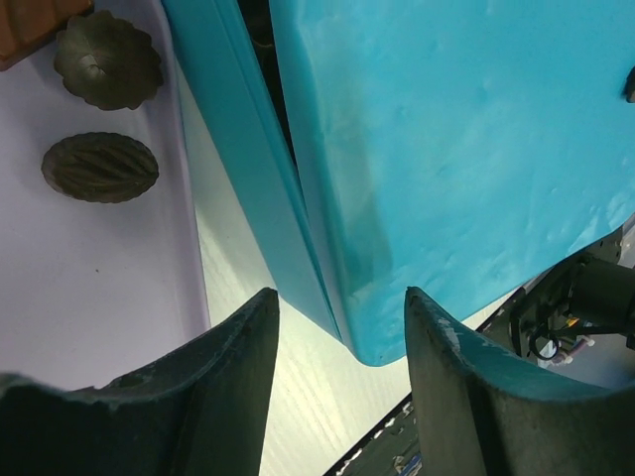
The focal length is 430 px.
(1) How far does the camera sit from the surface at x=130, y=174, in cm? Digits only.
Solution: 15.4
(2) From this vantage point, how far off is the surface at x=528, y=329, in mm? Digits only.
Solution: 381
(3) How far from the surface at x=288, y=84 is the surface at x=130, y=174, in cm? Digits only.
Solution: 7.4
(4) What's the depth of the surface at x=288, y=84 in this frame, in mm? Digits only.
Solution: 110
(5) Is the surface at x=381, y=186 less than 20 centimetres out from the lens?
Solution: yes
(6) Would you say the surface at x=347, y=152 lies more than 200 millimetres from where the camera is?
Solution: no
